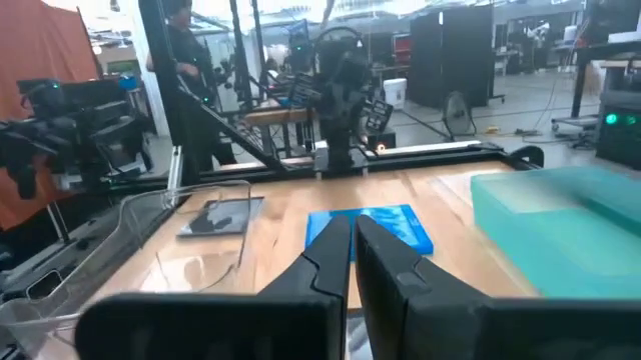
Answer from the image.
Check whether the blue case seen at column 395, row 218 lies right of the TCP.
Yep
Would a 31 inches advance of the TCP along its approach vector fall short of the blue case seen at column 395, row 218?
Nope
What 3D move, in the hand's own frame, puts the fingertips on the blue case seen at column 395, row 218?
4.2 inches right, 7.0 inches down, 13.8 inches forward
